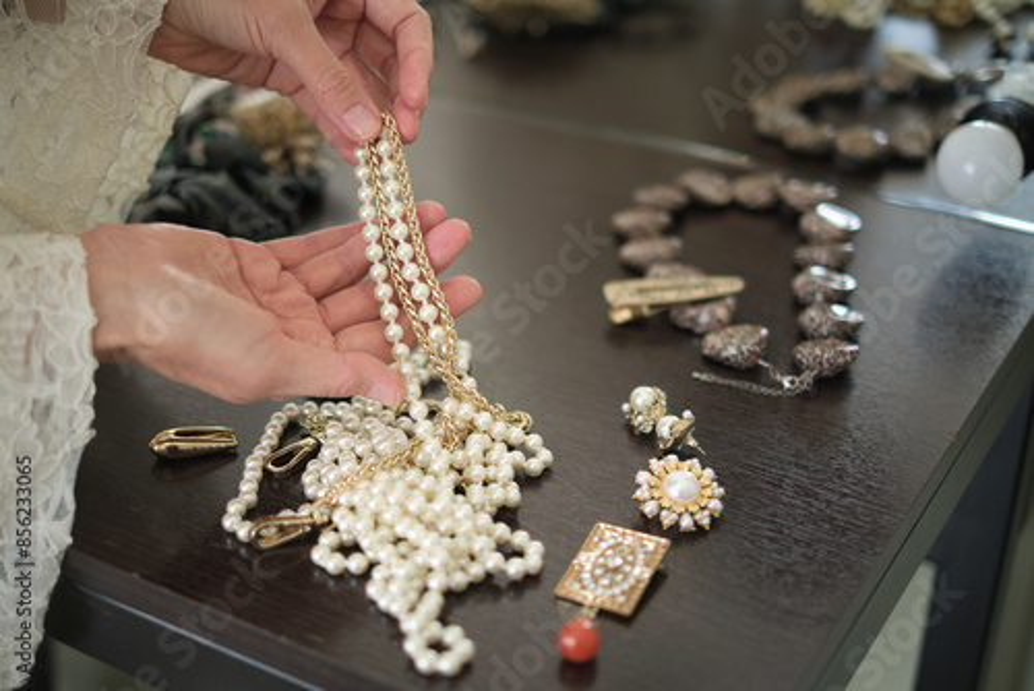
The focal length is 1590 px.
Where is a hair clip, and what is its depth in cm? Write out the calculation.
Location: (193, 441)
Endpoints: (149, 445), (236, 439)
Span in the image = sqrt((236 - 149)^2 + (445 - 439)^2) = 87 px
Actual span ≈ 4.1 cm
Depth = focal length * actual span / span in the image = 1590 * 4.1 / 87 = 74.9 cm
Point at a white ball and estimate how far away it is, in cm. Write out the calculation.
Location: (981, 162)
Endpoints: (941, 181), (1018, 145)
Span in the image = sqrt((1018 - 941)^2 + (181 - 145)^2) = 85 px
Actual span ≈ 4.9 cm
Depth = focal length * actual span / span in the image = 1590 * 4.9 / 85 = 91.7 cm
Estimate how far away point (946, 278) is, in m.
0.91
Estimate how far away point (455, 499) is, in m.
0.71
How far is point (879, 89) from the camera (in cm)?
116.7
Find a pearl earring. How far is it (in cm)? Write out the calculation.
Location: (679, 493)
Endpoints: (635, 476), (722, 507)
Span in the image = sqrt((722 - 635)^2 + (507 - 476)^2) = 92 px
Actual span ≈ 4.2 cm
Depth = focal length * actual span / span in the image = 1590 * 4.2 / 92 = 72.6 cm
